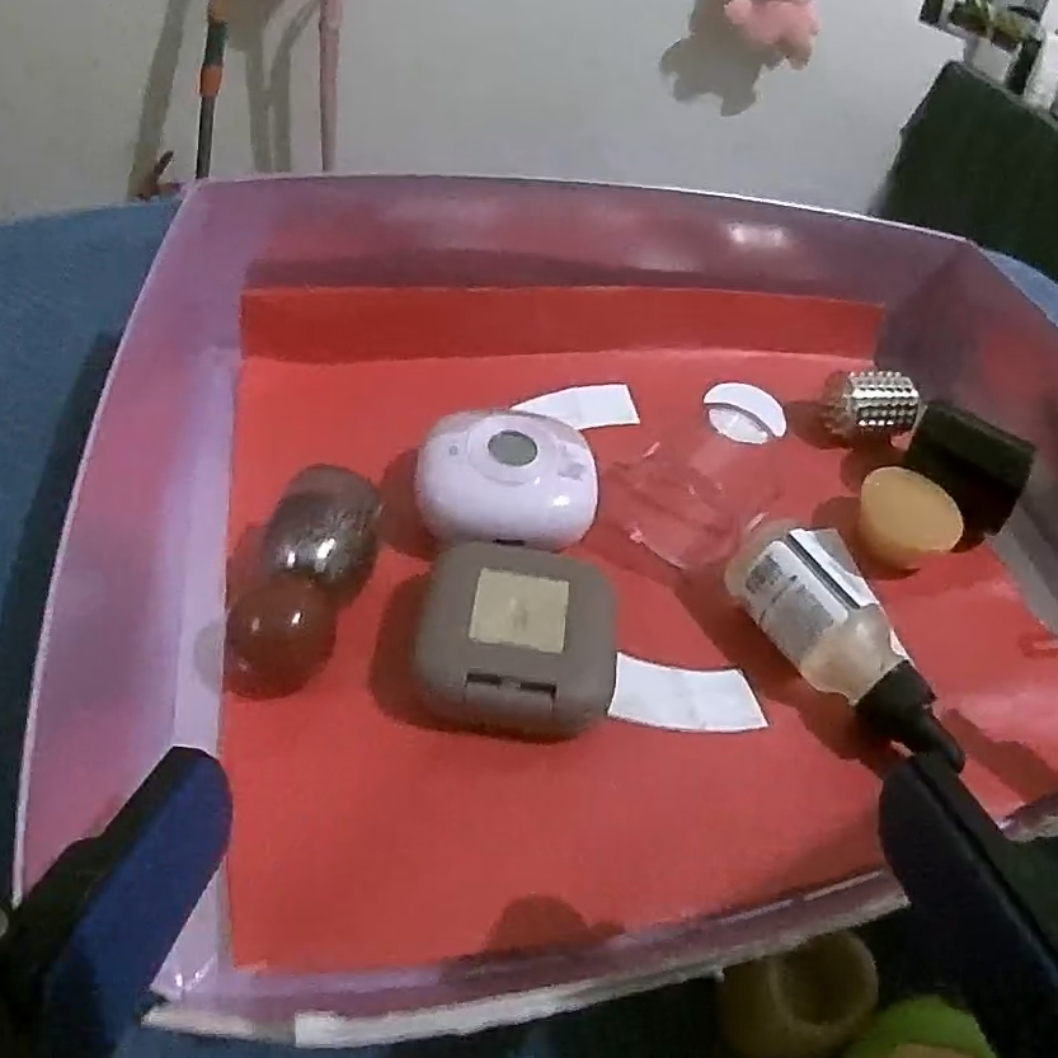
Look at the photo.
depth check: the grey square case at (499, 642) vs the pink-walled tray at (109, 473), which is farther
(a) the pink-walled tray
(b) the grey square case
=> (b)
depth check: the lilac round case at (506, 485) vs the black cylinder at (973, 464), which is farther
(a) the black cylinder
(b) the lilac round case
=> (a)
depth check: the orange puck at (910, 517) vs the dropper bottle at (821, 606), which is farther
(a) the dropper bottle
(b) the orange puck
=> (b)
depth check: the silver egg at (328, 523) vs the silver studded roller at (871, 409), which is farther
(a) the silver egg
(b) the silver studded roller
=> (b)
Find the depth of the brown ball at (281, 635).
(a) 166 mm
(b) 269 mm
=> (a)
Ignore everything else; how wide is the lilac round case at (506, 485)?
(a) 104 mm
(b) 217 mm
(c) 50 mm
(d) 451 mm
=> (c)
